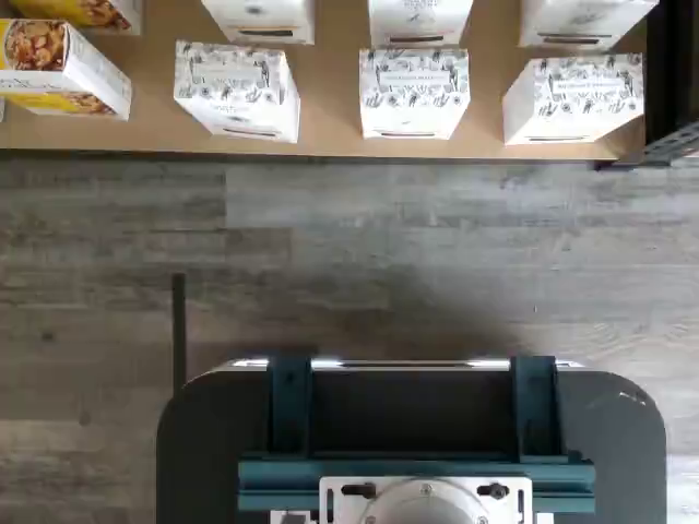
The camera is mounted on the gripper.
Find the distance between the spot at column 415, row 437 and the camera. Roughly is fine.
0.65 meters

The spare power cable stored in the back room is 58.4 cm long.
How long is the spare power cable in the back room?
The spare power cable is 58.4 cm long.

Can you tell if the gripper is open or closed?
No, the gripper's fingers can't be made out clearly enough to tell whether it is open or closed.

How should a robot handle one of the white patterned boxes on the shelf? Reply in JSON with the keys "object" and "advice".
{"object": "white patterned box", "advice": "Grip it gently by its opposite sides so it isn't crushed, and lift it clear of its neighbours."}

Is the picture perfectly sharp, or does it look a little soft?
It looks a little soft, with the small print on the packaging hard to read.

